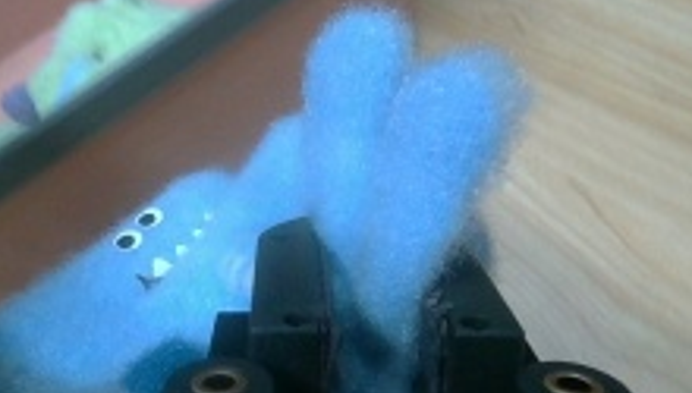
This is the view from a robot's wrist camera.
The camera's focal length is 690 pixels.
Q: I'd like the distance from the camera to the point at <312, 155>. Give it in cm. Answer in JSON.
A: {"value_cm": 10.1}
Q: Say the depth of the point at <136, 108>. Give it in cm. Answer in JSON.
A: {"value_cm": 21.8}
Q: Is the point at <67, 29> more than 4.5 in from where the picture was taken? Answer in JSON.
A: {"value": true}
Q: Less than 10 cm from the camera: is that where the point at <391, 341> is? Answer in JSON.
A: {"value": true}
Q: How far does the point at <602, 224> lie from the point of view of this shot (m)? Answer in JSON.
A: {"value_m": 0.251}
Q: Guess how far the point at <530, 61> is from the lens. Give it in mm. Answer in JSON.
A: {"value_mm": 307}
